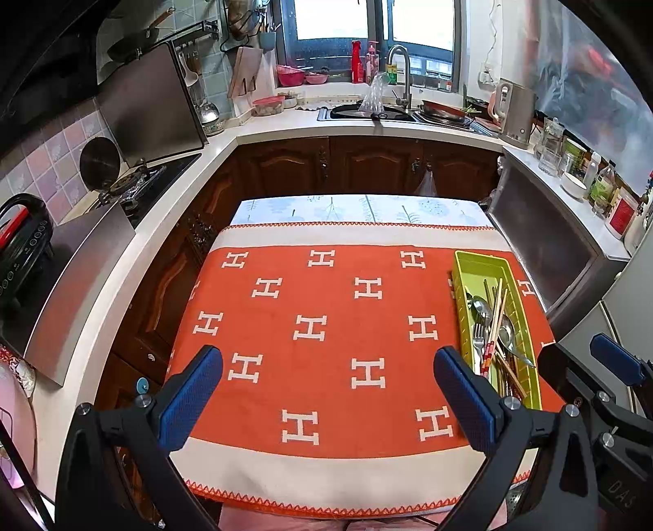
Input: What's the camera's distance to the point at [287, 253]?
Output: It's about 49.0 cm away.
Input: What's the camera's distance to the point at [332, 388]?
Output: It's about 31.4 cm away.
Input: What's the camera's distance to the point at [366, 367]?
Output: It's about 33.2 cm away.
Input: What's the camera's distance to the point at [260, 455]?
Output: It's about 25.2 cm away.
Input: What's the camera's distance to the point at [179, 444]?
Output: It's about 6.3 cm away.
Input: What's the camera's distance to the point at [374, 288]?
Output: It's about 42.3 cm away.
